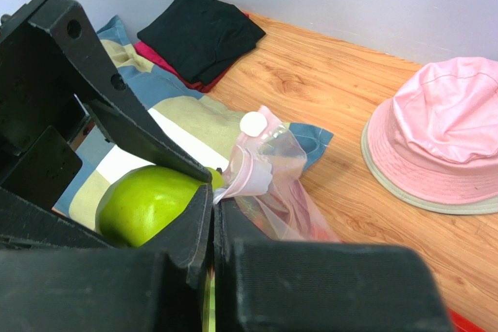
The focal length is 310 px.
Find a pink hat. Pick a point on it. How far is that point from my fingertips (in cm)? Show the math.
Where the fingertips would meet: pixel (210, 191), depth: about 14.9 cm
Pink hat: pixel (444, 136), depth: about 43.1 cm
Ahead = object depth - fingertip depth = 43.1 - 14.9 = 28.2 cm
Right of the fingertips: about 32.3 cm
Down from the fingertips: about -4.3 cm
Straight-line distance = sqrt(ahead^2 + right^2 + down^2) = sqrt(28.2^2 + 32.3^2 + (-4.3)^2) = 43.1 cm
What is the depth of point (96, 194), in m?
0.498
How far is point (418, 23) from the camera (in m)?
0.537
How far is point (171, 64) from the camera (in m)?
0.752
